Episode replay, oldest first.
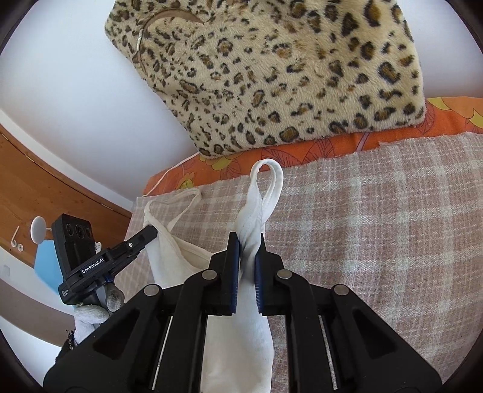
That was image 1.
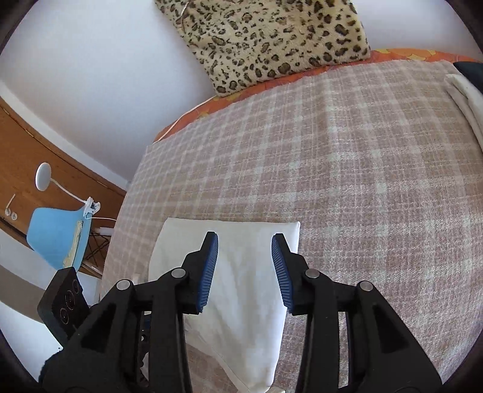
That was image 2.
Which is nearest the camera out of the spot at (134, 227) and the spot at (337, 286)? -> spot at (337, 286)
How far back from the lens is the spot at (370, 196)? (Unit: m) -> 0.139
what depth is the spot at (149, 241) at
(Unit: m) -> 0.309
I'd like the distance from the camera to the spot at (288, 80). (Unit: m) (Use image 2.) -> 0.301
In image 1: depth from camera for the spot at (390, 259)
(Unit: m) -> 0.102
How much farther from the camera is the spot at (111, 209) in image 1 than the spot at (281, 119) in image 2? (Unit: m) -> 1.117
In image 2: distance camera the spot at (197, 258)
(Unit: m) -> 0.090
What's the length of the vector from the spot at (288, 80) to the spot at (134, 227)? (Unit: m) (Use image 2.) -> 0.455
